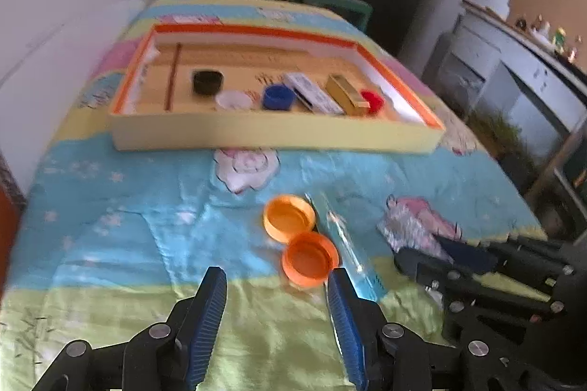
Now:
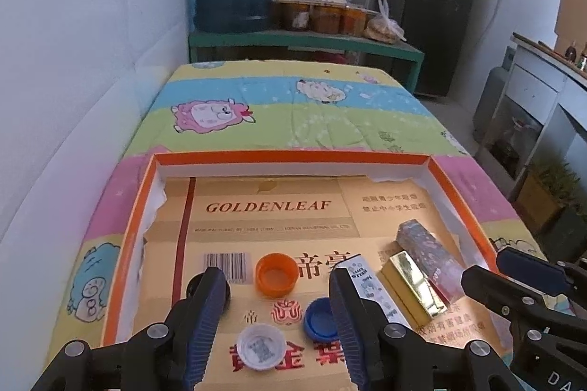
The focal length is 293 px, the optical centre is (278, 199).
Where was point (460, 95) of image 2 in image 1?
[410, 59]
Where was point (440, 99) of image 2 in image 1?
hidden
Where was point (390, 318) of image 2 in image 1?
[325, 101]
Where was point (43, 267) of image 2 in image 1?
[67, 74]
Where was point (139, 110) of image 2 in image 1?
[129, 18]
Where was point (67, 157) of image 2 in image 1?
[92, 17]
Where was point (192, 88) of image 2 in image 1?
[171, 8]
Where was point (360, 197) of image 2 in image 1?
[303, 60]
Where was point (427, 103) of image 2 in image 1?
hidden
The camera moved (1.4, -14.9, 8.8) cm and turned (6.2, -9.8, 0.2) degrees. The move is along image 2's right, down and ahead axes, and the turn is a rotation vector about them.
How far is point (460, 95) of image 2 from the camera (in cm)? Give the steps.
In image 1: (410, 59)
Lens distortion: too large to triangulate
Estimated depth ≈ 188.4 cm
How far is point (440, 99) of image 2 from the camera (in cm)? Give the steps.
In image 1: hidden, so can't triangulate
Estimated depth ≈ 198.5 cm
